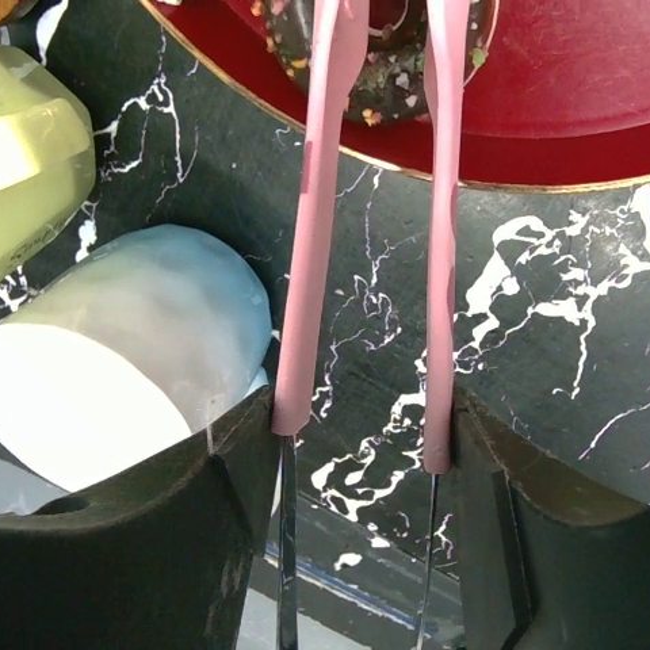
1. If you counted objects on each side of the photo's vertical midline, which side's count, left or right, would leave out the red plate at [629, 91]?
left
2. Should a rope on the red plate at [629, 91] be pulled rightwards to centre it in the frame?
no
